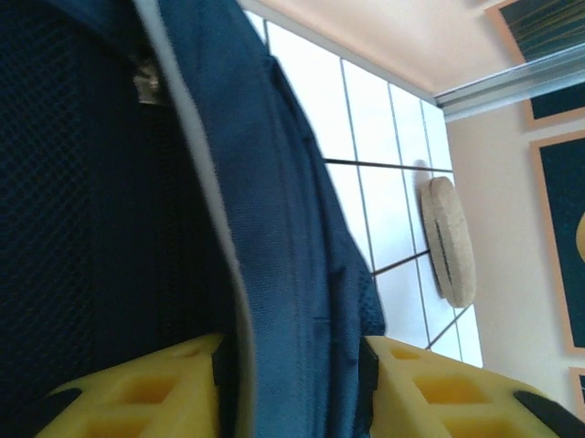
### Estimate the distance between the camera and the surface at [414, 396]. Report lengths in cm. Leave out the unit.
6.3

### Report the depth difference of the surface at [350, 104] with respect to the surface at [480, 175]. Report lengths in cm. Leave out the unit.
-26.6

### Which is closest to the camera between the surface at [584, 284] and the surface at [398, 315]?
surface at [398, 315]

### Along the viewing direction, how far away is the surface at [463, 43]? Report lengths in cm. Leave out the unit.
40.8

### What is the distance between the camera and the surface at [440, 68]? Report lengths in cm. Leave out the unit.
46.2

